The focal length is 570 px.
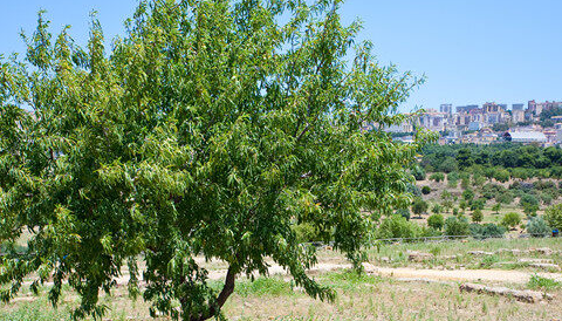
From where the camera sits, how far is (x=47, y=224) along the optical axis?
8.30m

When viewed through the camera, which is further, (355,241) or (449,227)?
(449,227)

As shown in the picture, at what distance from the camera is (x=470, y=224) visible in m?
68.2

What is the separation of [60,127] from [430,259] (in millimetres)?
26454

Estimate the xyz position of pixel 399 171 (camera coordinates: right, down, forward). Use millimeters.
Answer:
(2067, 194, 9903)

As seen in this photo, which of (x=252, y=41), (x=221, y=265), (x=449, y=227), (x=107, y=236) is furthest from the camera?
(x=449, y=227)

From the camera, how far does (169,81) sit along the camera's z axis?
8911 mm

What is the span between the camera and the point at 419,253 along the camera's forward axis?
3276 cm

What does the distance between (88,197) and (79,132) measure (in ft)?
2.95

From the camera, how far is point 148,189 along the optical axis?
777 centimetres

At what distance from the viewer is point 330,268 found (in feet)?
95.1

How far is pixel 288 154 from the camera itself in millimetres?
9028

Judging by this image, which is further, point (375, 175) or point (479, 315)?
point (479, 315)

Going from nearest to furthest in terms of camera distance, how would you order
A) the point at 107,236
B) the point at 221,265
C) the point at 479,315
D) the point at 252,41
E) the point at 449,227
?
1. the point at 107,236
2. the point at 252,41
3. the point at 479,315
4. the point at 221,265
5. the point at 449,227

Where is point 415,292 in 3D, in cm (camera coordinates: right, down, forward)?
(494, 485, 2087)

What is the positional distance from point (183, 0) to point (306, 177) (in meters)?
3.87

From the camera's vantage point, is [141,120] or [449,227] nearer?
[141,120]

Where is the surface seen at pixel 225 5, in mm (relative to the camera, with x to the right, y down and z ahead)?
(-968, -2706, 10083)

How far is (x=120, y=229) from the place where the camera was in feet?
26.9

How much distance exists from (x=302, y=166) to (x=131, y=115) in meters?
2.86

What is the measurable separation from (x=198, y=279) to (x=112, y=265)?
152 cm

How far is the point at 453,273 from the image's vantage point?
2680cm

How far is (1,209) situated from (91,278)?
1.58m
